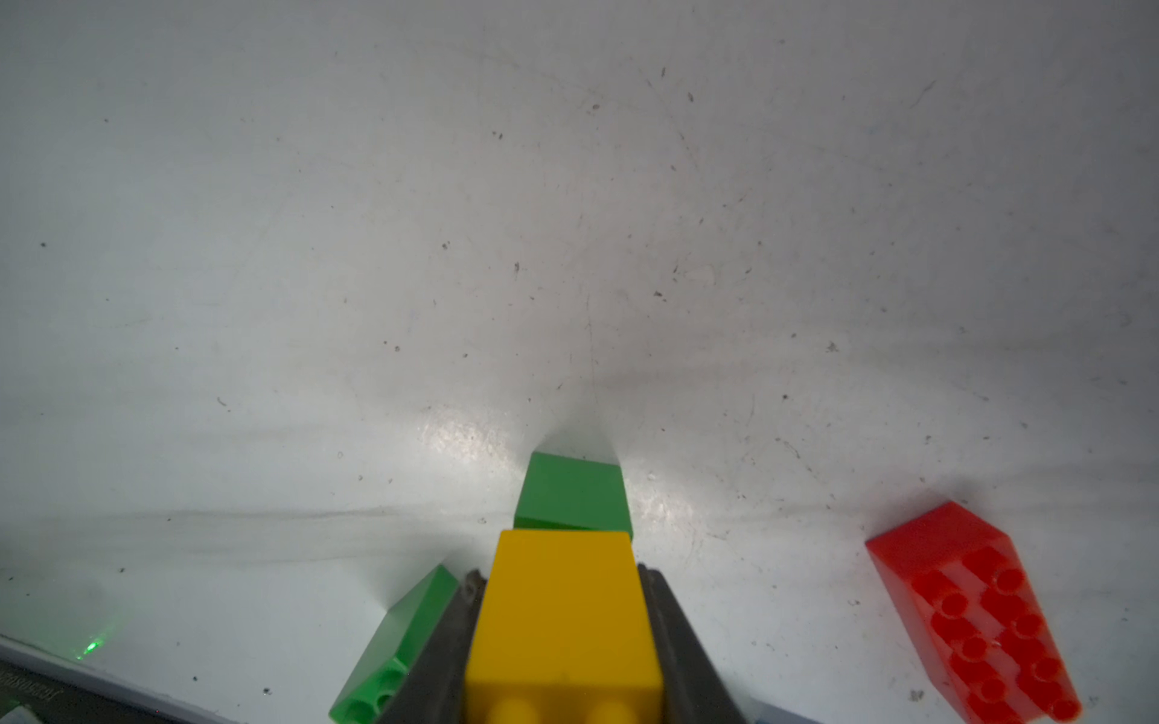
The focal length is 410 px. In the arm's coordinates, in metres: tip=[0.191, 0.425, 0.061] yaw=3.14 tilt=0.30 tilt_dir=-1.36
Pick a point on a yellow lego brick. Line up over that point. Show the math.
Yellow lego brick: pixel (561, 665)
Where the gripper would land: (576, 492)
Offset right in the image ≈ 0.001 m
Offset up in the image ≈ 0.010 m (as if seen from straight overhead; perspective puts the point's pixel below the landing spot)
Image right, in the arm's axes = (cos(yaw), sin(yaw)) = (cos(3.14), sin(3.14)) = (-1.000, 0.002)
Image up, in the arm's axes = (-sin(yaw), cos(yaw)) = (-0.002, -1.000)
Move = offset right × image right + offset up × image up = 0.001 × (-1.000, 0.002) + 0.010 × (-0.002, -1.000) = (-0.001, -0.010) m
New position = tip + move = (0.191, 0.425) + (-0.001, -0.010) = (0.190, 0.415) m
Length of the move = √((-0.001)² + (-0.010)²) = 0.010 m
Lined up to begin with (within 0.02 m)? 0.010 < 0.02, so yes
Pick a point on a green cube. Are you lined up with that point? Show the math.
Green cube: pixel (573, 496)
Where the gripper would land: (576, 492)
Offset right in the image ≈ -0.001 m
Offset up in the image ≈ 0.008 m
Image right, in the arm's axes = (cos(yaw), sin(yaw)) = (cos(3.14), sin(3.14)) = (-1.000, 0.002)
Image up, in the arm's axes = (-sin(yaw), cos(yaw)) = (-0.002, -1.000)
Move = offset right × image right + offset up × image up = -0.001 × (-1.000, 0.002) + 0.008 × (-0.002, -1.000) = (0.001, -0.008) m
New position = tip + move = (0.191, 0.425) + (0.001, -0.008) = (0.192, 0.417) m
Length of the move = √(0.001² + (-0.008)²) = 0.008 m
Lined up (within 0.02 m)? 0.008 < 0.02, so yes
